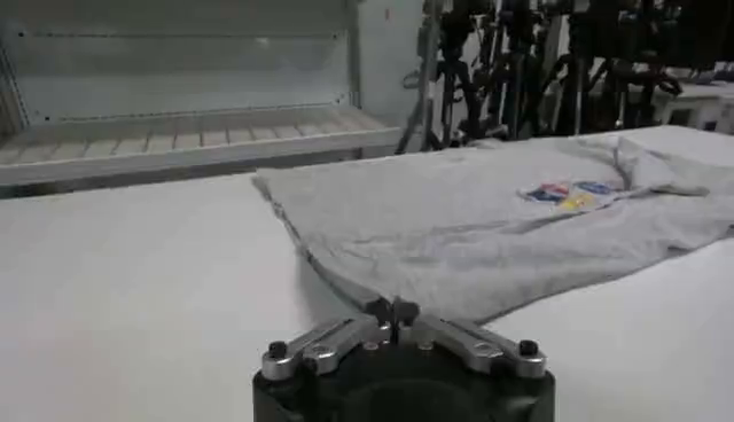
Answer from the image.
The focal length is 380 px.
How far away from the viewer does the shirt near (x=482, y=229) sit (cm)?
about 36.8 centimetres
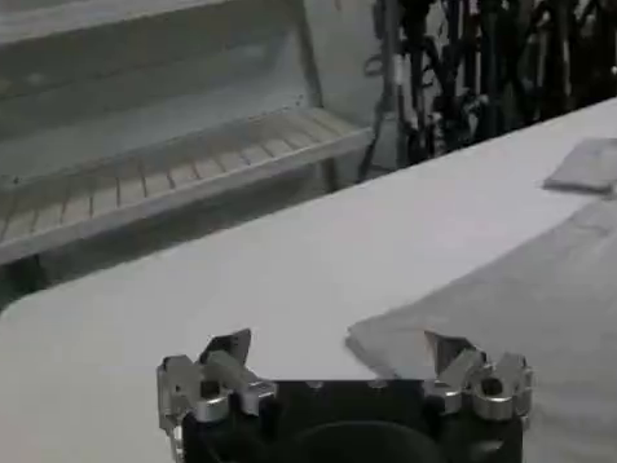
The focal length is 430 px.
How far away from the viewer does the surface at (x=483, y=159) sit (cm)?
about 63.9 centimetres
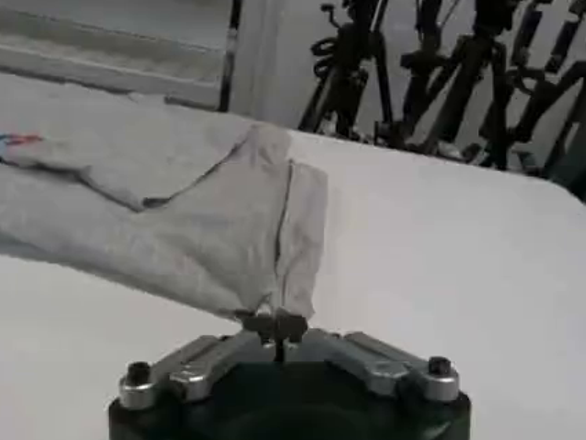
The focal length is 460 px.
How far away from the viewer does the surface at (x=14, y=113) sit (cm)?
about 43.6 centimetres
